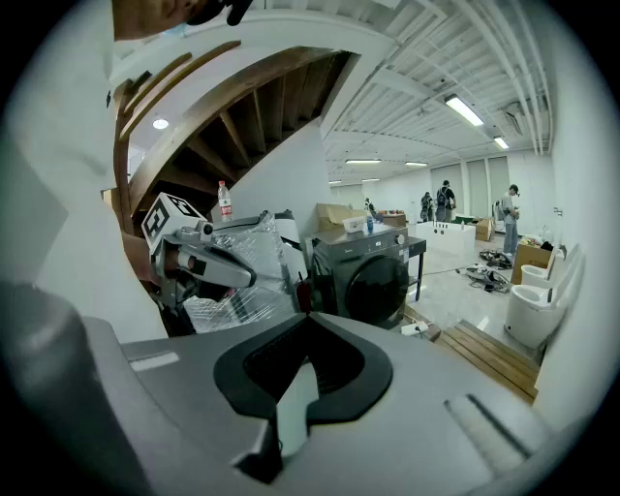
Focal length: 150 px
less depth (the washing machine at (374,277) vs the point at (368,228)): The washing machine at (374,277).
real distance the point at (368,228) to the washing machine at (374,277): 1.4 ft.
which farther the point at (394,188) or the point at (300,156): The point at (394,188).
sensor-to-point at (320,132) distance: 6.5 ft.
the point at (339,154) depth from viewpoint: 13.1 ft.
farther object (the point at (353,154) | the point at (378,187)): The point at (378,187).
d(the point at (394,188), the point at (320,132)): 14.6 ft.
